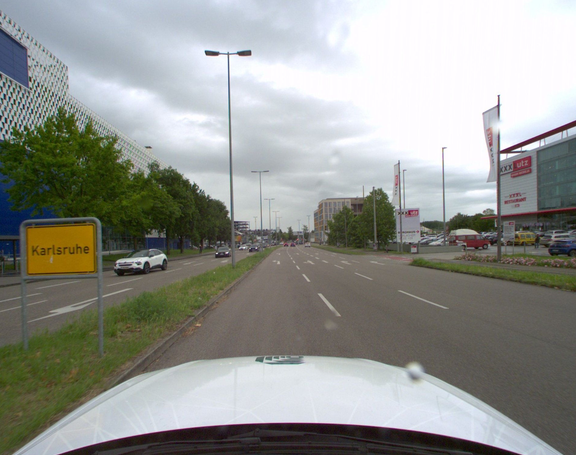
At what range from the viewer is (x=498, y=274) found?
13569mm

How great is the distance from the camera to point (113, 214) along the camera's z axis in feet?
102

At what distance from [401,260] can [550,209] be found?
249 feet

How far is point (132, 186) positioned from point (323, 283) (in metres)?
30.3

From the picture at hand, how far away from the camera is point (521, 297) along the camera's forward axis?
866 centimetres

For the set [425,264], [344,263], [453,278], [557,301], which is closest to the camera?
[557,301]

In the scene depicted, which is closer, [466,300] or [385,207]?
[466,300]

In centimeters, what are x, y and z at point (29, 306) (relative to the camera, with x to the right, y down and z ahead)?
(-697, 211, 752)

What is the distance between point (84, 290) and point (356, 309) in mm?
9758

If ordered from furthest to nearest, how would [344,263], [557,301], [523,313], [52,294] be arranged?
[344,263] → [52,294] → [557,301] → [523,313]

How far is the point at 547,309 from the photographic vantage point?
712cm

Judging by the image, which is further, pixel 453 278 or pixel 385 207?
pixel 385 207

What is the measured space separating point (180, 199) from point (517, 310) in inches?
1839

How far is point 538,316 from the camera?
6.38m

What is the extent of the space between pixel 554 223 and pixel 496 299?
307 feet

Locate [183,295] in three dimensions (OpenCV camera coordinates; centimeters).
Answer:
(-282, 178, 766)

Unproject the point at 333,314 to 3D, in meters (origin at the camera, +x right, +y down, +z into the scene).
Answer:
(0.99, 1.89, 6.43)

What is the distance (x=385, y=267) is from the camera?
19.8 m

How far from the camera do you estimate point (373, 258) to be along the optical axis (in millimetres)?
32368

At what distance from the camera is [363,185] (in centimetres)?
5342

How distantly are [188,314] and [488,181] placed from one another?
23664 millimetres

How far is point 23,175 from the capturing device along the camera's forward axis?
21391 mm

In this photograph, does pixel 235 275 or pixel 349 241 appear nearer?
pixel 235 275
